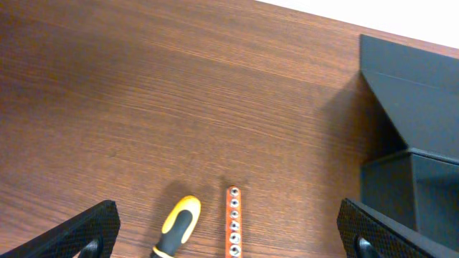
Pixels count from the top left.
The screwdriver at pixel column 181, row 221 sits 17 cm from the gripper's fingertips.
